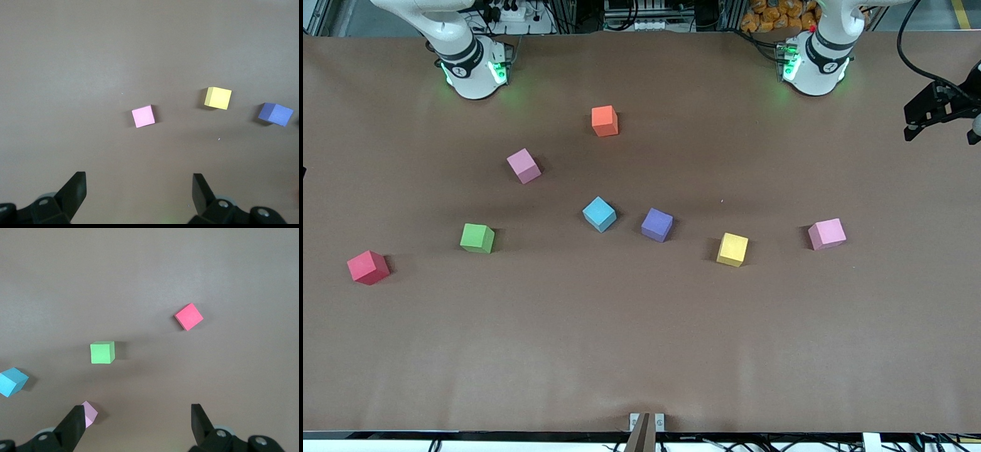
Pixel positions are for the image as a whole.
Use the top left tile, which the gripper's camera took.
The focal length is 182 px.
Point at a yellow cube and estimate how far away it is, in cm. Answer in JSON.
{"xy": [219, 98], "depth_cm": 57.6}
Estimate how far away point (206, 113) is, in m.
0.645
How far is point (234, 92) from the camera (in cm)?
63.4
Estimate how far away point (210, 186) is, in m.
0.677
